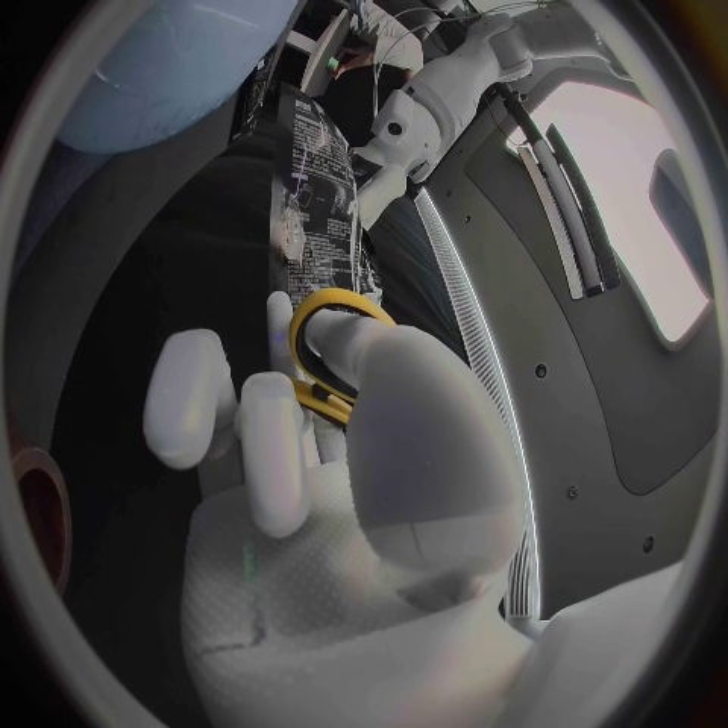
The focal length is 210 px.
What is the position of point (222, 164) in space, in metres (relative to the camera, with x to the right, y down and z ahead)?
(-0.726, -0.847, 0.742)

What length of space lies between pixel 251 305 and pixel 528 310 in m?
1.629

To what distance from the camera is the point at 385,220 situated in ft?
5.100

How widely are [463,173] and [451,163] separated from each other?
1.135ft

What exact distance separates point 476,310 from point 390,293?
2.675 feet

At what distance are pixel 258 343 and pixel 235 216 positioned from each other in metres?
0.505

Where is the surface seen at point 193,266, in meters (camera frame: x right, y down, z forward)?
(-0.549, -0.258, 0.517)

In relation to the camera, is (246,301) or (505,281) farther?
(505,281)

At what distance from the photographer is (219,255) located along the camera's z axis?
58.7 centimetres

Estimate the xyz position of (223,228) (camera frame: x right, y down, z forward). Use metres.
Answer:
(-0.530, -0.425, 0.632)

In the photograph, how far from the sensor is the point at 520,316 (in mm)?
1164

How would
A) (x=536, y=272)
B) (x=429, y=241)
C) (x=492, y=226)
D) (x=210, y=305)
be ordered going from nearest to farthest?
(x=210, y=305) < (x=536, y=272) < (x=492, y=226) < (x=429, y=241)

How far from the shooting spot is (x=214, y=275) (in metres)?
0.557

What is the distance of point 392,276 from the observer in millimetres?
1255

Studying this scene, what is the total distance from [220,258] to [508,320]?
1707mm

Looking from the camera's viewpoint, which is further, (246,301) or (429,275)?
(429,275)

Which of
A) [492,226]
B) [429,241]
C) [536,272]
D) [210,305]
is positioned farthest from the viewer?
[429,241]

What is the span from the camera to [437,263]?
1895mm

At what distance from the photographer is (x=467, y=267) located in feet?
5.256

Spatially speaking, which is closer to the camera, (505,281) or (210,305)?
(210,305)

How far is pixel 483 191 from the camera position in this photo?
1.531 metres

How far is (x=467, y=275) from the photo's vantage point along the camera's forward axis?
62.64 inches

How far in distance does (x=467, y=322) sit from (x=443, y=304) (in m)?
0.234
